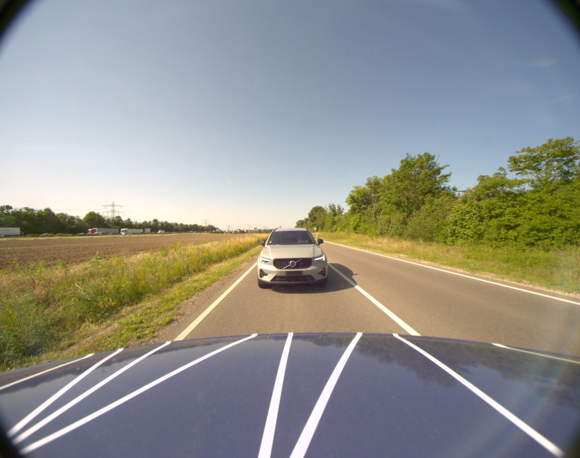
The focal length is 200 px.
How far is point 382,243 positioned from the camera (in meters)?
18.0

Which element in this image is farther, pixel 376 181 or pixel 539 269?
pixel 376 181

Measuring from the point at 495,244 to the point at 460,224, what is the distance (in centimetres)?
200

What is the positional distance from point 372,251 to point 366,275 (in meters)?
8.63

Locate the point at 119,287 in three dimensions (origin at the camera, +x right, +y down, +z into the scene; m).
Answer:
(-4.57, 1.50, 5.42)

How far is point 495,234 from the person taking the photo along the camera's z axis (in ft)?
30.2

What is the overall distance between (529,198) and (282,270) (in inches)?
427

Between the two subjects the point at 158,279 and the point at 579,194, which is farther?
the point at 579,194

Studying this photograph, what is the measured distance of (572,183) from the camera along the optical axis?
7760 millimetres

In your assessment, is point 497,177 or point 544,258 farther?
point 497,177

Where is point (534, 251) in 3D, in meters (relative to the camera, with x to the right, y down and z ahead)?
(9.35, 0.76, 7.82)

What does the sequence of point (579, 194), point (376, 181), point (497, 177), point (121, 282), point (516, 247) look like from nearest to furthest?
point (121, 282)
point (579, 194)
point (516, 247)
point (497, 177)
point (376, 181)

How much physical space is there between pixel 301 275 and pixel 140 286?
4.46 meters

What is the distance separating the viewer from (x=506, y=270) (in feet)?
24.3

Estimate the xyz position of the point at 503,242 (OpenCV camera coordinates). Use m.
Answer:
(9.40, 0.49, 9.01)

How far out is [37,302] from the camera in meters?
4.25

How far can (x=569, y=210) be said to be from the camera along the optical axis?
7.07 metres

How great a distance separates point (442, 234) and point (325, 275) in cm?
1057

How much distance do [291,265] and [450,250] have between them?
419 inches

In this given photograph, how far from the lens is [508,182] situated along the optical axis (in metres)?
9.84

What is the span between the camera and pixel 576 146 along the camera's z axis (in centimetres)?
765

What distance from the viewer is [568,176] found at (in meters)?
8.04

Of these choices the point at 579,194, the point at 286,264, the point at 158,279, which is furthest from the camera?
the point at 579,194
